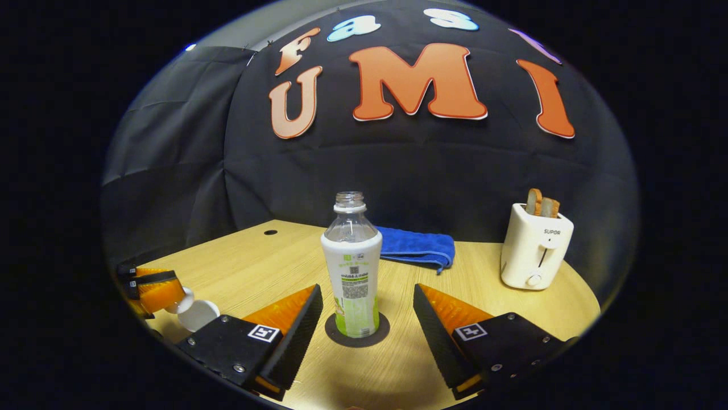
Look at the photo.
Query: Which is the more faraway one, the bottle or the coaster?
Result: The coaster.
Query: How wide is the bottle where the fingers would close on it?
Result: Approx. 4.7 centimetres.
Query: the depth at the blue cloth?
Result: Approx. 40.4 centimetres.
